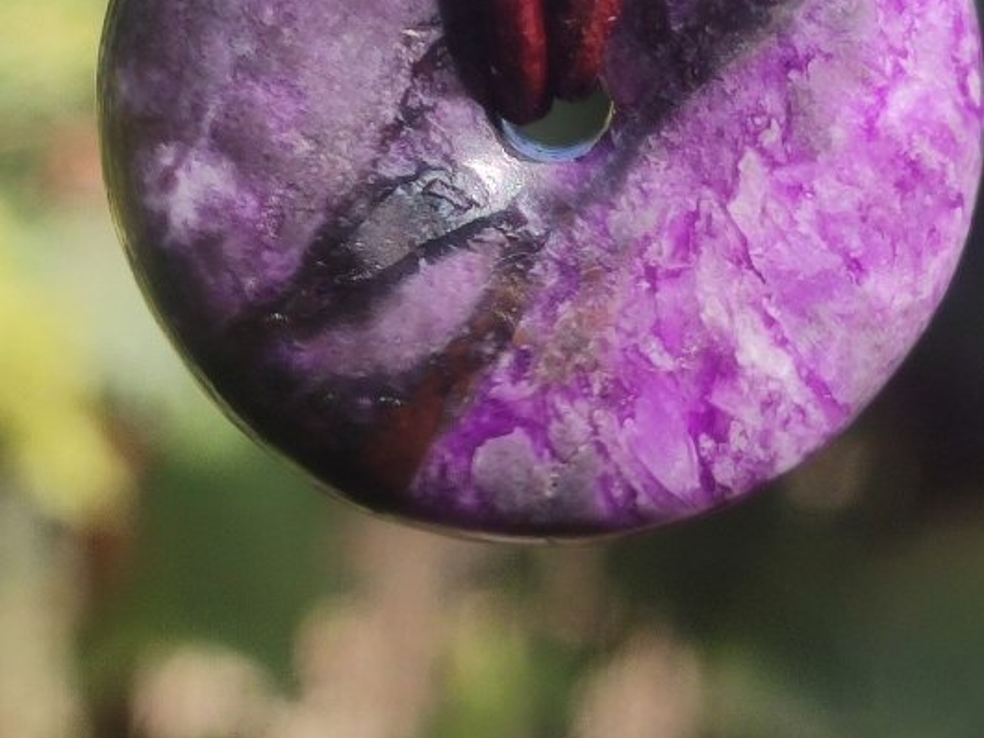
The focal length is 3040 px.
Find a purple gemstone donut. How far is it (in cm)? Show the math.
Position in the image: (482, 232)
Edges: (102, 73), (975, 173)
Apparent size = √((975 - 102)² + (173 - 73)²) = 879 px
Physical size ≈ 3.0 cm
Distance = focal length × physical size / apparent size = 3040 × 3.0 / 879 = 10.4 cm
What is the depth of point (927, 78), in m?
0.106
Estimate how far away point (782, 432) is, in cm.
10.4
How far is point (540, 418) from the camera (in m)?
0.102
